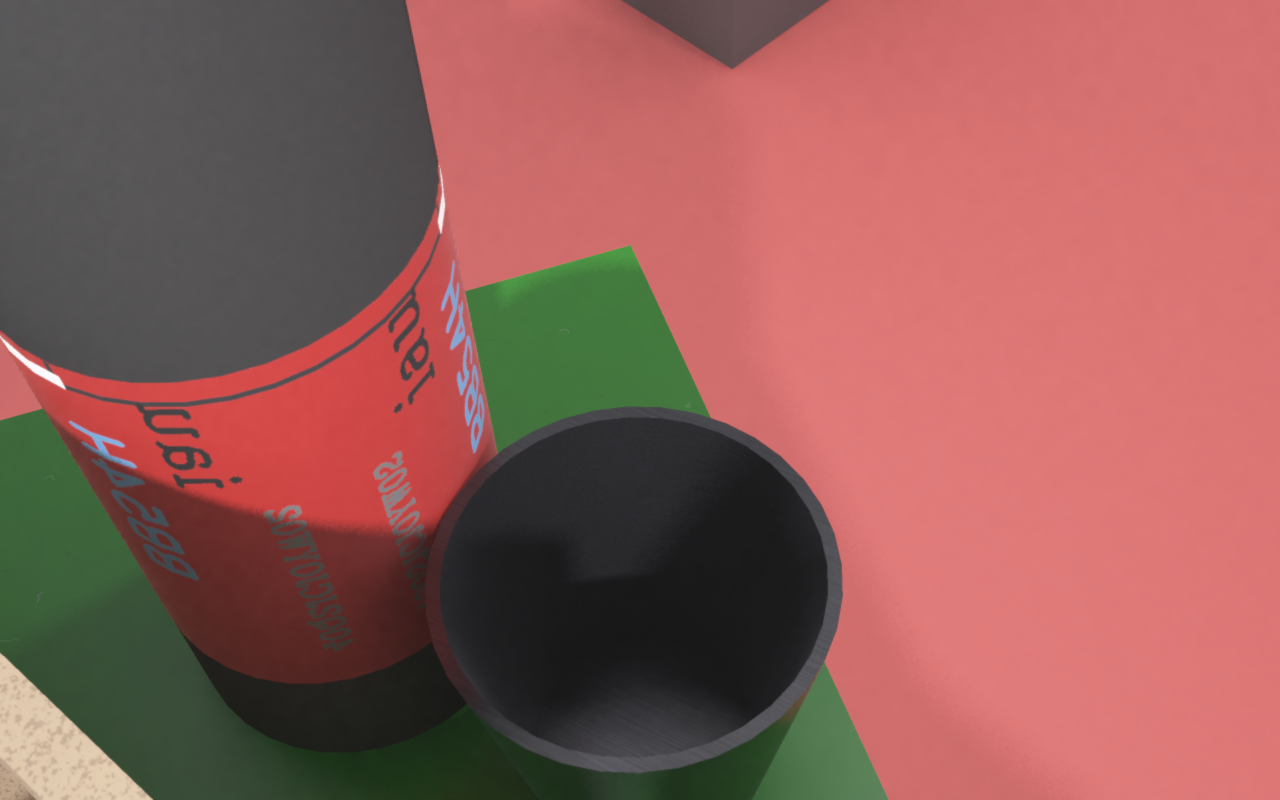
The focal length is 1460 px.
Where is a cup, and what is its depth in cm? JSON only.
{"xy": [635, 604], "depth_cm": 37.3}
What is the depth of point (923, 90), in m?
1.727
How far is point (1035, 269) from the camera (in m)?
1.554
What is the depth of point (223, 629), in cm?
32.3
